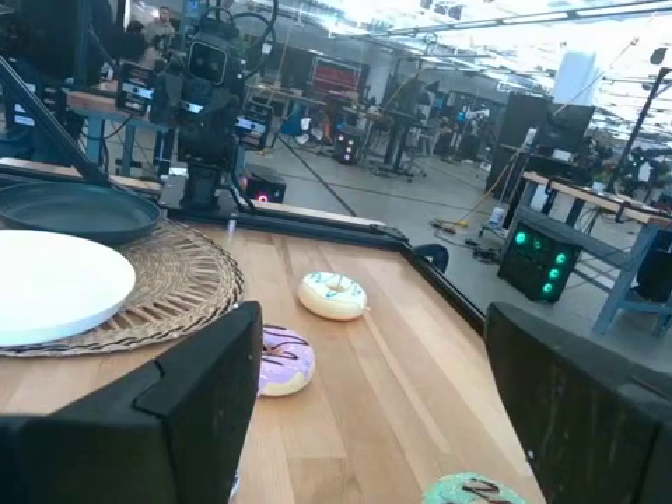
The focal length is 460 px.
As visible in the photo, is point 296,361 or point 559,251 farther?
point 559,251

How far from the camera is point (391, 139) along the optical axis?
17.533 ft

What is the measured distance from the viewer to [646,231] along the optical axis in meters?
3.185

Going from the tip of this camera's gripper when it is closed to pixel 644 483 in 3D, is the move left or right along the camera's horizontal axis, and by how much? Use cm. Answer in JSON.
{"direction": "right", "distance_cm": 3.4}

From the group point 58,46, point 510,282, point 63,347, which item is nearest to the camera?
point 63,347

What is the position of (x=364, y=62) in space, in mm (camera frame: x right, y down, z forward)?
(320, -2135, 5102)

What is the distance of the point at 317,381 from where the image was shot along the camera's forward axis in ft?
1.365

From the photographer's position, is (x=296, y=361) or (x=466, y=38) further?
(x=466, y=38)

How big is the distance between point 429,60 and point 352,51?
0.891m

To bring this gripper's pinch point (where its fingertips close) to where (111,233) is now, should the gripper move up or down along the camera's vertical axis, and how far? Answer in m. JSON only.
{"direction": "up", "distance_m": 0.040}

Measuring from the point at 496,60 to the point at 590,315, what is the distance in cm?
306.4

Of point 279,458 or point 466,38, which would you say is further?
point 466,38

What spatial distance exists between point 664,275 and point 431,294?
366.0cm

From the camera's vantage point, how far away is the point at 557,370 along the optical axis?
0.258 feet

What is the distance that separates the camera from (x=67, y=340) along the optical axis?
364 millimetres

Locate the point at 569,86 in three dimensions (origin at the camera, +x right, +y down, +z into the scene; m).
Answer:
(2.428, -1.730, 4.770)

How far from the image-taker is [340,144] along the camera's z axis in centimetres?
528.8

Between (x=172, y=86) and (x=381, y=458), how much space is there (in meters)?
0.453

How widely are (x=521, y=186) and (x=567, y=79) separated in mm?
1279

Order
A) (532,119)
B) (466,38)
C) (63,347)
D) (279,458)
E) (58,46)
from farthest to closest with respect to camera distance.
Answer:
1. (466,38)
2. (532,119)
3. (58,46)
4. (63,347)
5. (279,458)

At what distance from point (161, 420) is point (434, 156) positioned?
5.676 meters

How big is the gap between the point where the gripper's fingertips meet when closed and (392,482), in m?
0.264

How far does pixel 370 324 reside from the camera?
21.57 inches

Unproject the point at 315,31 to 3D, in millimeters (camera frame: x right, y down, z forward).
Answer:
(-225, -2423, 4957)

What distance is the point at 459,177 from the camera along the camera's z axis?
5436mm

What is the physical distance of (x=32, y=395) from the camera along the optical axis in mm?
311

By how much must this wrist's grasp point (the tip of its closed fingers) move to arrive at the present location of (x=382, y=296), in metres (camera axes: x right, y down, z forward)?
(0.058, 0.044, 0.531)
